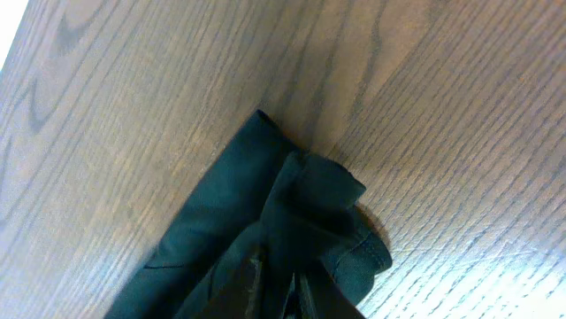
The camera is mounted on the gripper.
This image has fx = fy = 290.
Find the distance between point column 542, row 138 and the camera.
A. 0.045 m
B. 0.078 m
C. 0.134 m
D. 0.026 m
C
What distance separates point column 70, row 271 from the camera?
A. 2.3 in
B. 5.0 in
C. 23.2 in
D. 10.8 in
D
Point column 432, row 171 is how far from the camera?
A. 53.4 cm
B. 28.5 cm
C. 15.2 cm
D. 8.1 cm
C
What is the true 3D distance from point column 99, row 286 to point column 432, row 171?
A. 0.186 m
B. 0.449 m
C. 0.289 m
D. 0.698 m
C
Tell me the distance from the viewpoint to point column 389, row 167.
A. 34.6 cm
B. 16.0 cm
B
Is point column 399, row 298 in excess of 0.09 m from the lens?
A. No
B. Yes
B
